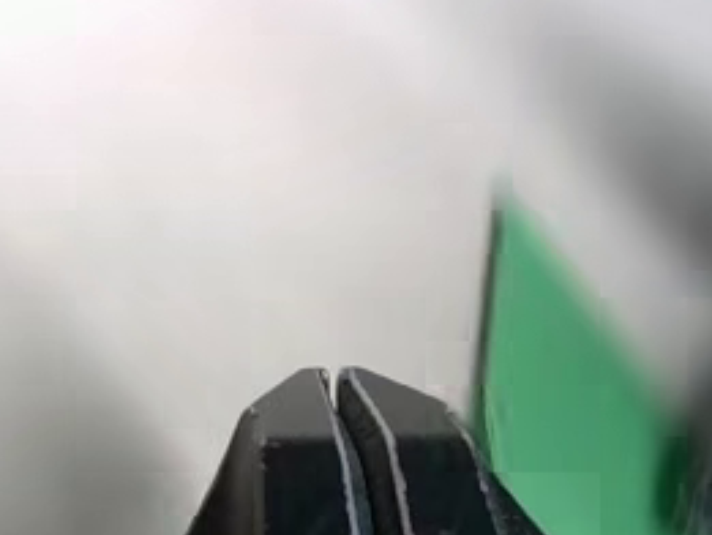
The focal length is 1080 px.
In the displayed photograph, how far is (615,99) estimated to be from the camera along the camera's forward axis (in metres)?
0.228

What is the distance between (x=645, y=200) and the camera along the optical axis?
0.212m

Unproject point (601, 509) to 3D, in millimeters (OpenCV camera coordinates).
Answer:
(38, 38, 170)

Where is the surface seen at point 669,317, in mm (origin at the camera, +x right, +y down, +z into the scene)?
(55, 9, 196)

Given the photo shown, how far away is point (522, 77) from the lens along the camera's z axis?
8.73 inches

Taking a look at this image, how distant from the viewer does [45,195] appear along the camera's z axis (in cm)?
16.1

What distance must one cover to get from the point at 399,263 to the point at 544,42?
7.6 cm

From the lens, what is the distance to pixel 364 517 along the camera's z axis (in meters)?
0.070

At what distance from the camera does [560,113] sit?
21.9 centimetres

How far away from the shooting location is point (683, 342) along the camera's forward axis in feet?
0.636

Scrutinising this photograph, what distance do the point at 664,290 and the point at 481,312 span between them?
1.56 inches

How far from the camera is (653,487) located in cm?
17.5

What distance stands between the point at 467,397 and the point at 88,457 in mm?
62

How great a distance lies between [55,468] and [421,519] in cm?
7.9

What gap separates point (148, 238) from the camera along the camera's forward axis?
6.40 inches

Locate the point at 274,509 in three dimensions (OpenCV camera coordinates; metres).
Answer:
(-0.005, 0.016, 0.069)
